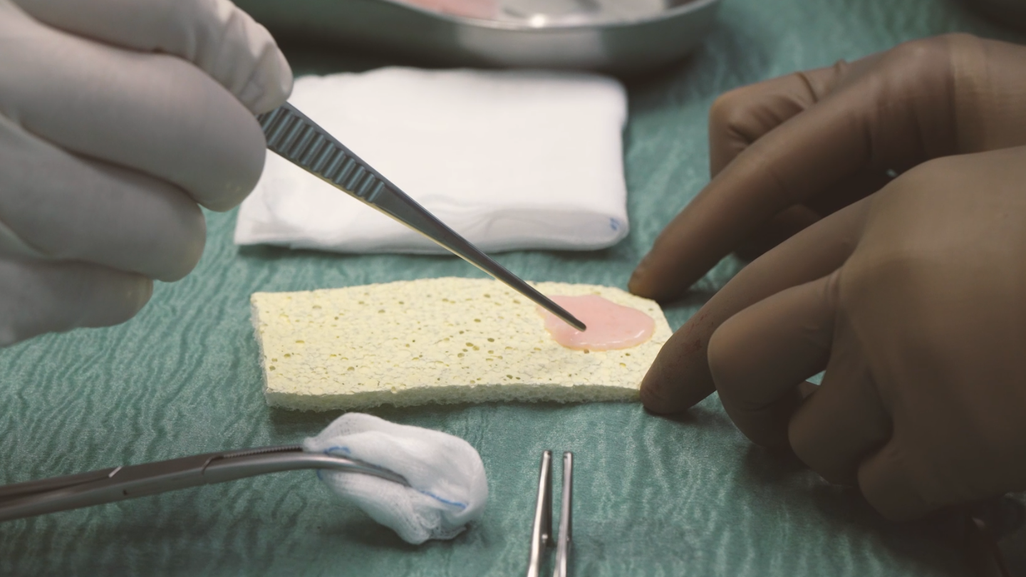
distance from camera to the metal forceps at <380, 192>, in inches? 11.7 inches.
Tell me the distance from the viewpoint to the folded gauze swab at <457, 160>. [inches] 16.4 inches.
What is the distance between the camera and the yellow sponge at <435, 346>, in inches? 13.3 inches.
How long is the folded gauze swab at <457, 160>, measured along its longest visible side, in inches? 4.5 inches.
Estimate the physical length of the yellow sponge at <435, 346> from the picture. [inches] 4.0 inches.
